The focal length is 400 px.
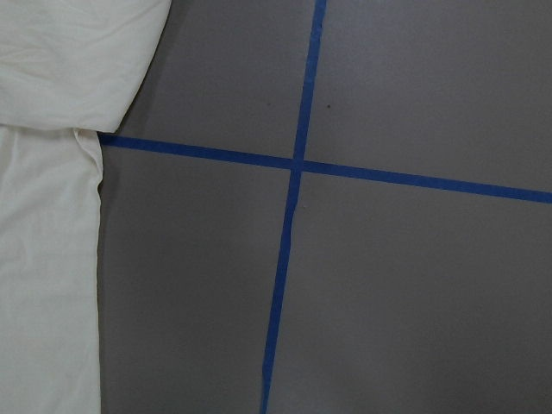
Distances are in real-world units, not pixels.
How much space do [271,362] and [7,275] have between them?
0.831ft

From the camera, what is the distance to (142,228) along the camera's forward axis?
365 mm

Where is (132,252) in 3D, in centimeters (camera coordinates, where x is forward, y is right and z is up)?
(36.5, -13.2, -4.3)

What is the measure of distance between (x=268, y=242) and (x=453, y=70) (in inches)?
9.09

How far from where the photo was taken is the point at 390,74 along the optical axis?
1.193 feet

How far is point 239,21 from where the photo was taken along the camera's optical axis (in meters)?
0.362

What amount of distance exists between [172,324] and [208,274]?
5.7 centimetres

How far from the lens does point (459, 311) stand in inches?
14.47

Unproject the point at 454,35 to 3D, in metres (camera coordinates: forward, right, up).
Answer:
(0.363, 0.162, 0.155)

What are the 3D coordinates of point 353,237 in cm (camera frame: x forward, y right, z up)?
(36.6, 7.0, -2.9)

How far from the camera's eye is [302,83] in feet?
1.193

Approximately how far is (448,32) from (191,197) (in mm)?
279

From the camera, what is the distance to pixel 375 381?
368 mm

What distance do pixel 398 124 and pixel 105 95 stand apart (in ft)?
0.862

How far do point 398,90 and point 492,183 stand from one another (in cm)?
12.2

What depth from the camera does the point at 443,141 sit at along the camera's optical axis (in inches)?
14.36

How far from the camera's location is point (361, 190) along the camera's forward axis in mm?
365

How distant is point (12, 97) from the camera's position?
1.147 feet
